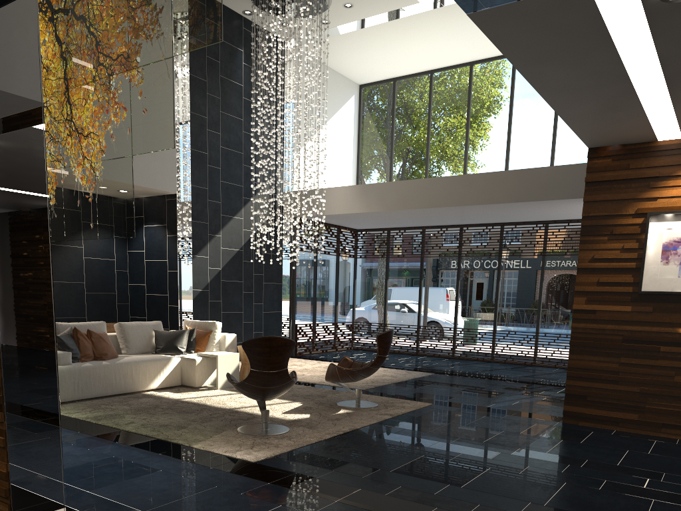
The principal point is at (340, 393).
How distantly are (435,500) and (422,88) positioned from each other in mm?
11027

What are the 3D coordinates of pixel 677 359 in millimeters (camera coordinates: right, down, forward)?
(3240, -324, 5516)

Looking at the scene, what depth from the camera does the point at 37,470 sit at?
328 cm

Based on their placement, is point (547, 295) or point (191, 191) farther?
point (547, 295)

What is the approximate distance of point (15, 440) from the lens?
3.15 metres

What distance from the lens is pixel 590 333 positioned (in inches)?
233

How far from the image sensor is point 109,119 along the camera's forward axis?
418 centimetres

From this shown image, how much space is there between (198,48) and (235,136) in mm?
6830

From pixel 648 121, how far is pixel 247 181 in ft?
23.4

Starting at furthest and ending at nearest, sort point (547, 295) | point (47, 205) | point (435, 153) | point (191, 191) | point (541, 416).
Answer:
point (435, 153)
point (547, 295)
point (191, 191)
point (541, 416)
point (47, 205)

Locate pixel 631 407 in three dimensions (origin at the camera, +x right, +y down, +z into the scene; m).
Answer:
(2.93, 0.14, 5.78)

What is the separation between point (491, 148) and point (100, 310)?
8.06 metres

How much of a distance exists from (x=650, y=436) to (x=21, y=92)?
5.76 m

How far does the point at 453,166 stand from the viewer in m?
11.9

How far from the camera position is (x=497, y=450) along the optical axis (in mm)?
4958

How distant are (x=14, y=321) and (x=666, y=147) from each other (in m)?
5.62

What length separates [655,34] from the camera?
10.7ft

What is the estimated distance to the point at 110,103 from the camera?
4.15m

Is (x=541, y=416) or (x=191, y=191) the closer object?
(x=541, y=416)

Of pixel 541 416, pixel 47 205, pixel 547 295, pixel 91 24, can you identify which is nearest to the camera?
pixel 47 205

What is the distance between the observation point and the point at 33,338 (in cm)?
317

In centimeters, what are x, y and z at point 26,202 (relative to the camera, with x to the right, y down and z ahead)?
(-167, -102, 306)

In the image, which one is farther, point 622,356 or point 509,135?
point 509,135
